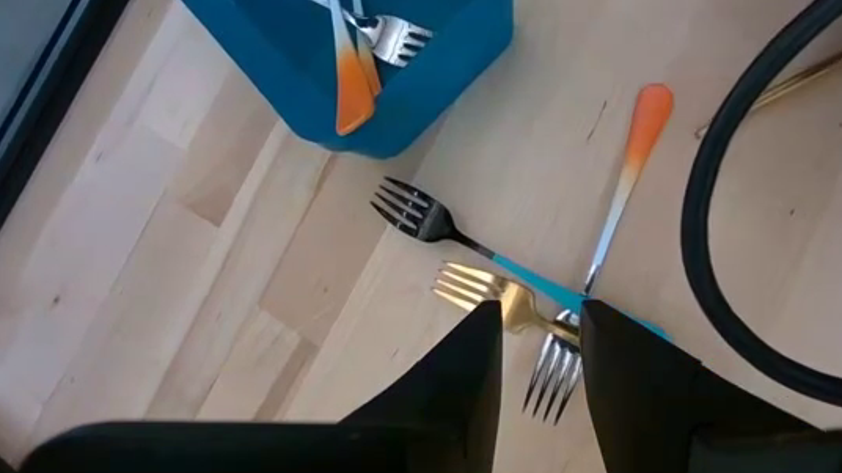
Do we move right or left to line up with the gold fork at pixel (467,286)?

Left

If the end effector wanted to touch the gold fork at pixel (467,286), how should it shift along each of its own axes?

Left 23 mm, down 61 mm, forward 141 mm

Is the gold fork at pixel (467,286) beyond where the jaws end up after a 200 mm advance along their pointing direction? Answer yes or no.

No

